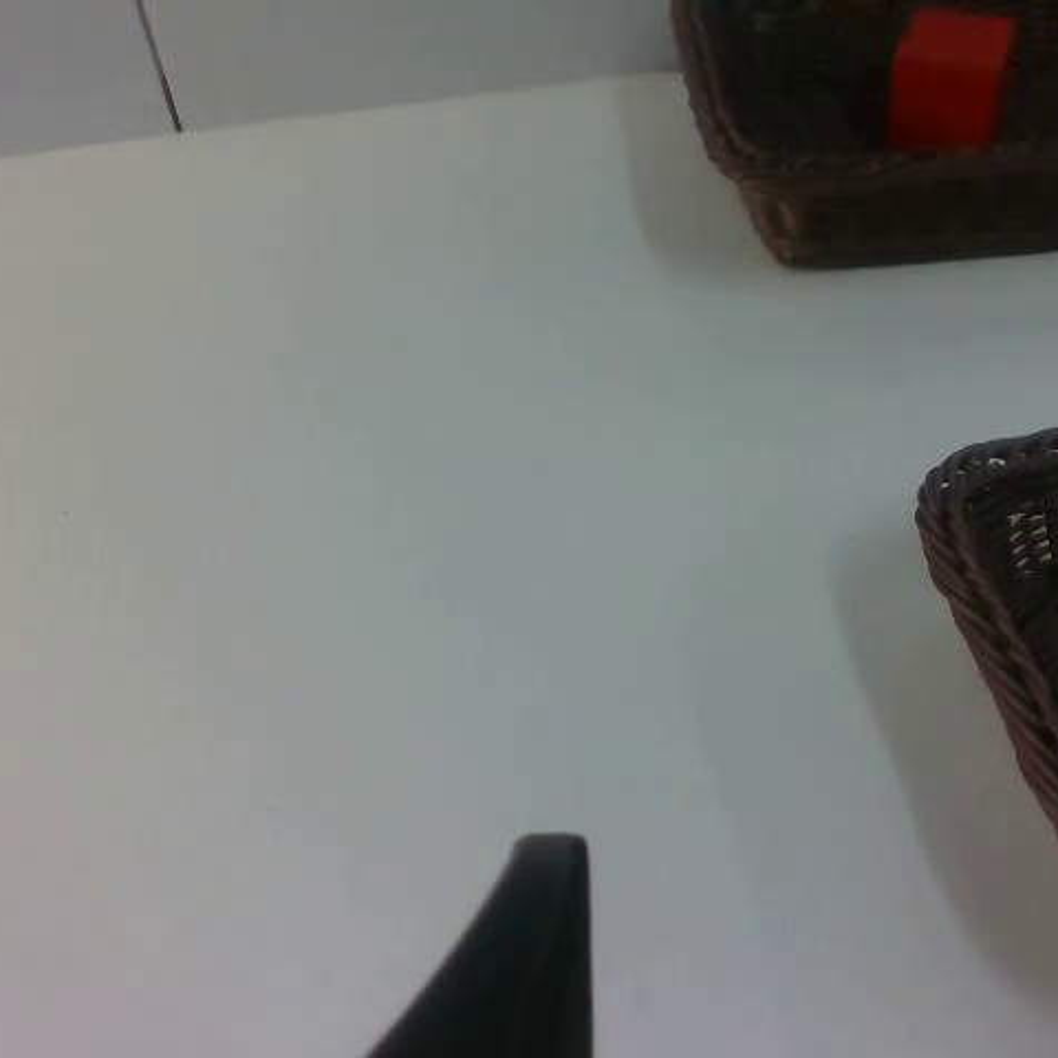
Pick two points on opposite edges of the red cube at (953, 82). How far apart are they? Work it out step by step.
Physical size ≈ 5.0 cm
Edge pixels: (894, 75), (1001, 89)
Apparent size = √((1001 − 894)² + (89 − 75)²) = 108 px
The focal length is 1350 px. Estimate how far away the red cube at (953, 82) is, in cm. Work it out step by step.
Depth = focal length × physical size / apparent size = 1350 × 5.0 / 108 = 62.5 cm
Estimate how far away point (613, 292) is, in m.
0.637
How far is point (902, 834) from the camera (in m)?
0.445
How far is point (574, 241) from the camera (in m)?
0.664
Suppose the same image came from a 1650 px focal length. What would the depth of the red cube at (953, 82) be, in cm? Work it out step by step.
Depth = focal length × physical size / apparent size = 1650 × 5.0 / 108 = 76.4 cm
